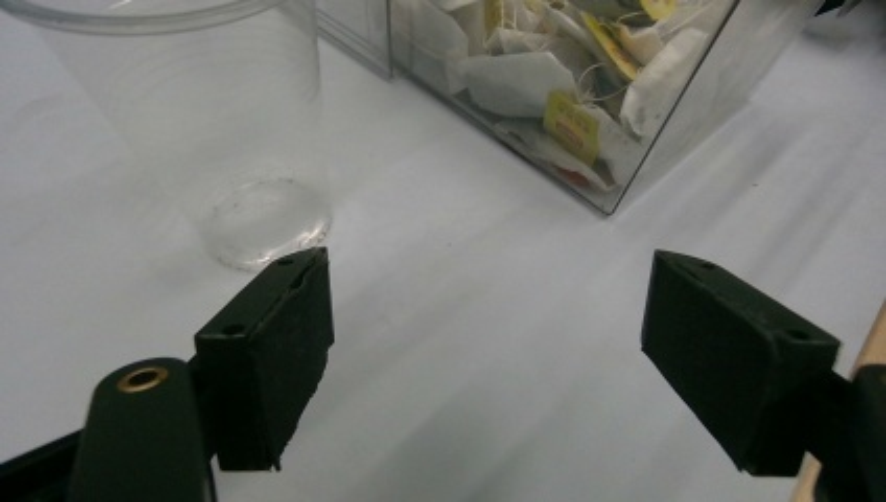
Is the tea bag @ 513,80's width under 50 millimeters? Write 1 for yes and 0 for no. 1
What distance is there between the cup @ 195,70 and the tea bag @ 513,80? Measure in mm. 126 millimeters
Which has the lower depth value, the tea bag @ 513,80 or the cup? the cup
